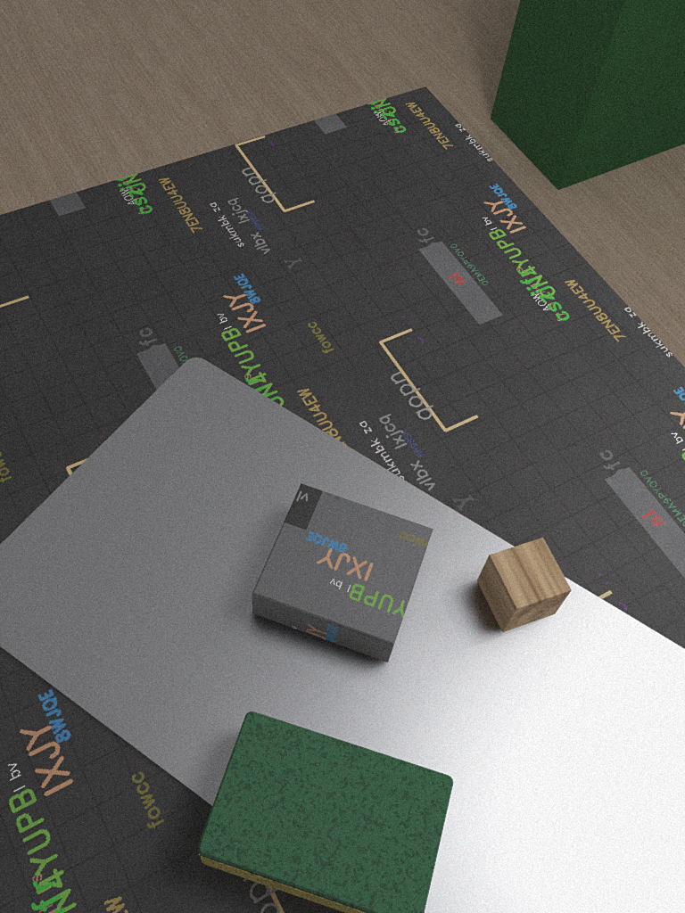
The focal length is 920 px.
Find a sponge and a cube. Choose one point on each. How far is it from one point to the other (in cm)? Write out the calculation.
Sponge: pixel (326, 819), depth ≈ 42.8 cm
Cube: pixel (523, 584), depth ≈ 49.6 cm
Gap in the image plane ≈ 14.5 cm
Depth gap = 49.6 - 42.8 = 6.8 cm
Total distance = √(gap in the image plane² + depth gap²) = √(14.5² + 6.8²) = 16.0 cm
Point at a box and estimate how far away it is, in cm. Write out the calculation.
Position in the image: (342, 571)
Edges: (272, 547), (409, 595)
Size in pixels = √((409 - 272)² + (595 - 547)²) = 145 px
Physical size ≈ 7.9 cm
Depth = focal length · physical size / size in pixels = 920 · 7.9 / 145 = 50.1 cm
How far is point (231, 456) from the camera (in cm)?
56.5
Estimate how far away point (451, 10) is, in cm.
231.4
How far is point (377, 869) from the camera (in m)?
0.42
